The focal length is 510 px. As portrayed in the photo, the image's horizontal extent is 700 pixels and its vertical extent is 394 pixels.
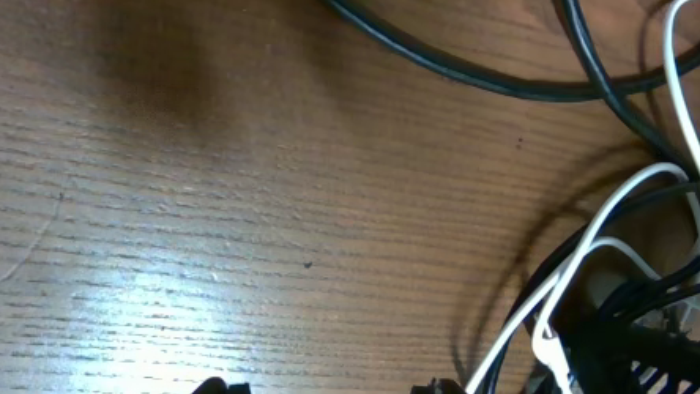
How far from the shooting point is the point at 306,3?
0.463ft

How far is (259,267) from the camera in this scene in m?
0.156

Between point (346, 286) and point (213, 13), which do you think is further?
point (346, 286)

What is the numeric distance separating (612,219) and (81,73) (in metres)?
0.183

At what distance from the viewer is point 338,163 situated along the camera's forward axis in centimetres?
15.6

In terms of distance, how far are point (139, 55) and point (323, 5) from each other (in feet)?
0.166

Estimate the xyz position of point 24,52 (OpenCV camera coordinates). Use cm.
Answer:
(-7.8, -3.5, 12.2)

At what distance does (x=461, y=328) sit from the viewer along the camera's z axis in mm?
189

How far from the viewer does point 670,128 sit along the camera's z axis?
197 millimetres

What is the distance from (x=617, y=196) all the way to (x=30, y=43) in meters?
0.188

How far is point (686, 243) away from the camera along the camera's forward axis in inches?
8.55

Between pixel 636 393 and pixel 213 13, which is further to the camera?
pixel 636 393

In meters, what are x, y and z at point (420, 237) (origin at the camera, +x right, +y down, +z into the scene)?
(0.023, 0.014, 0.172)

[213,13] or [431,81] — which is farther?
[431,81]

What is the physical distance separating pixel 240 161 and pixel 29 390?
9.1 cm

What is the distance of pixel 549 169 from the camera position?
18.3 centimetres

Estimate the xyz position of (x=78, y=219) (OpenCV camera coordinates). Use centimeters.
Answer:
(-7.3, 0.6, 13.5)

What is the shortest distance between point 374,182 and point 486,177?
0.041 m

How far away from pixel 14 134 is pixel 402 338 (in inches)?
5.28

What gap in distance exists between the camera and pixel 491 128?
17.1 centimetres

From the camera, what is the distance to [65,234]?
0.135 metres

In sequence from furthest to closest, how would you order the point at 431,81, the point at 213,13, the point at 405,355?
the point at 405,355
the point at 431,81
the point at 213,13

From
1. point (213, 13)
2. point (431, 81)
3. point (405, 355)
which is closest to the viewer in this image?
point (213, 13)
